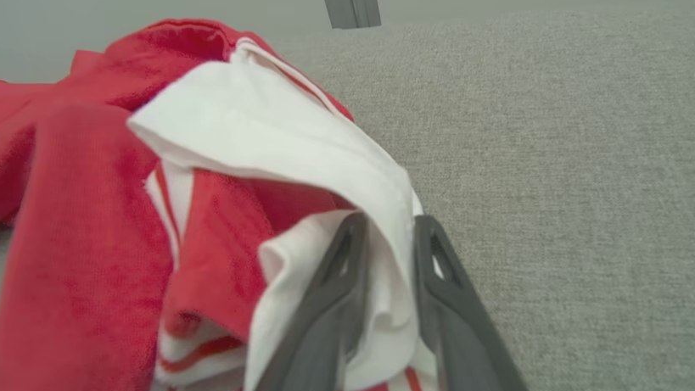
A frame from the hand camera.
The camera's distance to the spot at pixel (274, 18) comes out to 62 centimeters.
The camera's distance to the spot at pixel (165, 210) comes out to 11 centimeters.
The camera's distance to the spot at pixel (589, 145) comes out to 17 centimeters.
